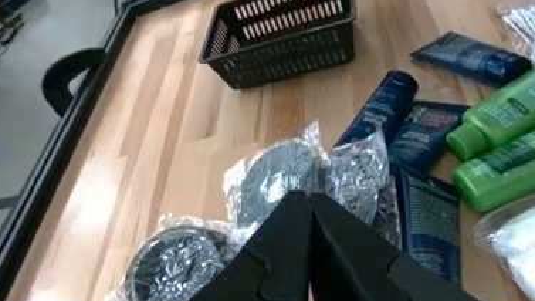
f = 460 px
**Question:** Estimate the straight-line distance from the gripper tips to the dark blue tube at (463, 54). In millimetres, please.
**Answer:** 310

**Question:** Estimate the straight-line distance from the gripper tips to the basket at (267, 53). In millimetres, please.
**Answer:** 339

